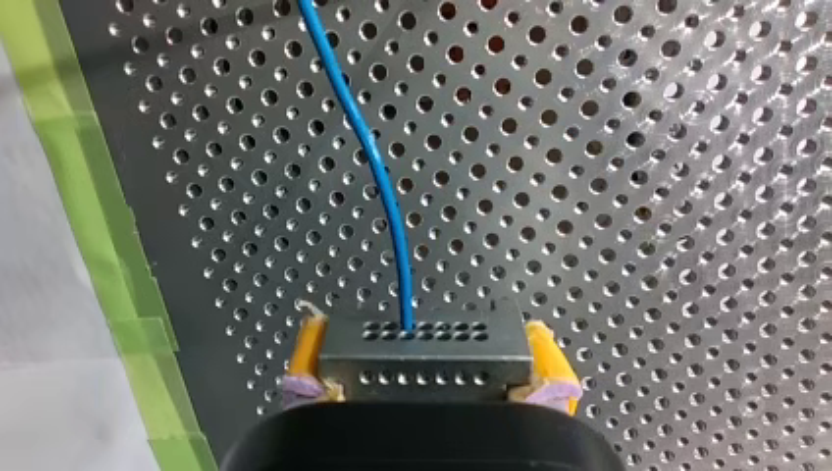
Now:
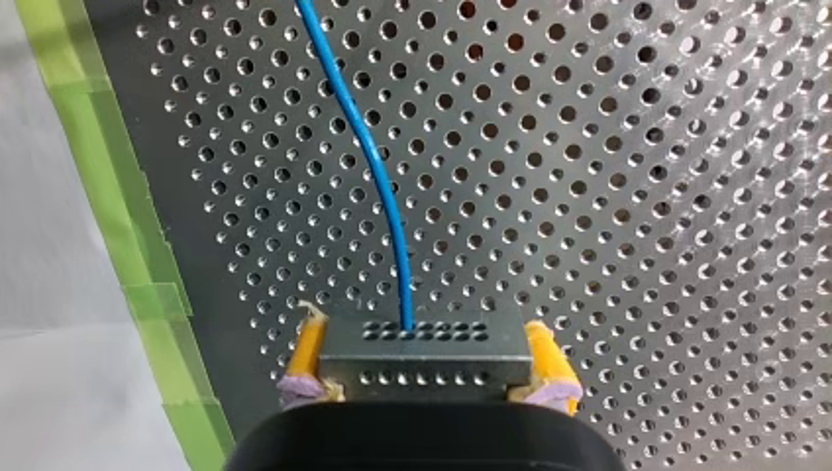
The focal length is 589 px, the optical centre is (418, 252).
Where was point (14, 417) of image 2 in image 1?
out of view
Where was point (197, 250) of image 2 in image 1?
[183, 284]
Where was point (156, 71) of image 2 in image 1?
[143, 108]
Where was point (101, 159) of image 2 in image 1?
[87, 195]
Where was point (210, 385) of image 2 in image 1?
[196, 420]
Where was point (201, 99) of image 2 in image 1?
[189, 136]
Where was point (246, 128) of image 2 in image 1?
[235, 165]
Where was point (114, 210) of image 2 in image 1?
[100, 245]
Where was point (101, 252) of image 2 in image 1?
[85, 286]
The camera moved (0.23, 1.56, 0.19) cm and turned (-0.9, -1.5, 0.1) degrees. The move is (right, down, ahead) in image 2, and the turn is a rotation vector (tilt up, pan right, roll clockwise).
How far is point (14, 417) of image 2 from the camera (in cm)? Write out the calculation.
Same point in image 1: out of view, so can't triangulate
Depth by eye ≈ 45.6 cm
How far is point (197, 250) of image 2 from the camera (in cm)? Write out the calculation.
Same point in image 1: (183, 284)
Lens distortion: small
Without the rotation = (183, 284) rotated by (0.9, 1.5, -0.1) degrees = (201, 275)
Shift in y = 275 - 250 = 25 px
Pixels from centre = 275 - 252 = 23 px
Depth = (focal length · move down - pixels from centre · move ahead) / shift = (589 · 1.56 - 23 · 0.19) / 25 = (918.84 - 4.37) / 25 = 914.47 / 25 = 36.6 cm
